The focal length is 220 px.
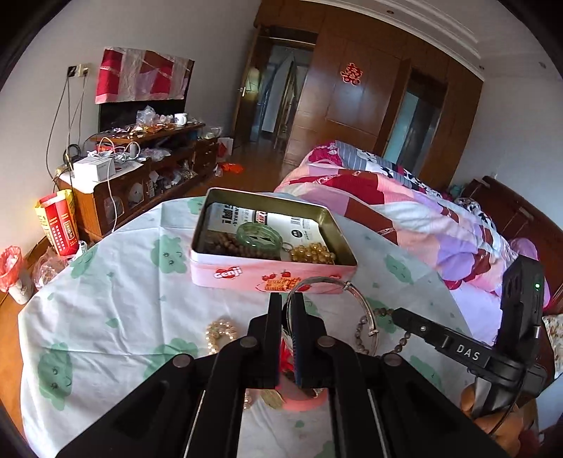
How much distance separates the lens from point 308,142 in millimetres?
2841

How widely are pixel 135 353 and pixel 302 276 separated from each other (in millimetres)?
190

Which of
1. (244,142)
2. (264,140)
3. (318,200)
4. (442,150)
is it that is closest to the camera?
(318,200)

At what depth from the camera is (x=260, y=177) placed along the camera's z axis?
2.299 metres

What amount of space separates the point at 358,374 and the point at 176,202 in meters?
0.355

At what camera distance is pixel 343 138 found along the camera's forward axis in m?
2.680

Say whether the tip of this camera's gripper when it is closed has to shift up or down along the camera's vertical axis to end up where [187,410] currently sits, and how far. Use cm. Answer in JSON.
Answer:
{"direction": "down", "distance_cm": 1.7}

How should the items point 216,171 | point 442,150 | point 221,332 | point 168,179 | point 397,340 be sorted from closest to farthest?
point 221,332, point 397,340, point 168,179, point 216,171, point 442,150

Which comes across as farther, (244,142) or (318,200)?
(244,142)

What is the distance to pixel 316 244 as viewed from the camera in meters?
0.319

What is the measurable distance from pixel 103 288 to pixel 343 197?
62.4 cm

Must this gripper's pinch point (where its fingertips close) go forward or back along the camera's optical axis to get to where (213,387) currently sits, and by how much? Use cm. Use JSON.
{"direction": "back", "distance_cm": 7.8}

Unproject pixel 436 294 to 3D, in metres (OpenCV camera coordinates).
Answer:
(0.264, 0.087, 0.297)

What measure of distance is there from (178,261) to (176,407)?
222 mm

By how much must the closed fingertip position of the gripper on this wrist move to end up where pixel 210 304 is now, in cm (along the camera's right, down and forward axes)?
(-7.5, 2.8, 8.0)

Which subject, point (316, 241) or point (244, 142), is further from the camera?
point (244, 142)

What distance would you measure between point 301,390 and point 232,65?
119.42 inches

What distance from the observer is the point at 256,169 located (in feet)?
8.200

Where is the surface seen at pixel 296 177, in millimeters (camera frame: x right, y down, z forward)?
(65, -319, 1016)

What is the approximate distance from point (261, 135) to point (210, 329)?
4.393 m

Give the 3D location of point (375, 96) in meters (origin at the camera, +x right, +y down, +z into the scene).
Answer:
(1.257, -1.989, 2.223)

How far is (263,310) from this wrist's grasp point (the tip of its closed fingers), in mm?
103

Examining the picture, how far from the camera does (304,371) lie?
0.066 m

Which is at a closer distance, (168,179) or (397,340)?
(397,340)

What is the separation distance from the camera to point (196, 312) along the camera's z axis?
0.648ft

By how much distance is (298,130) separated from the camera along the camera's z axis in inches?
109.52

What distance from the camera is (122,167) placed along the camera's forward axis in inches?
32.92
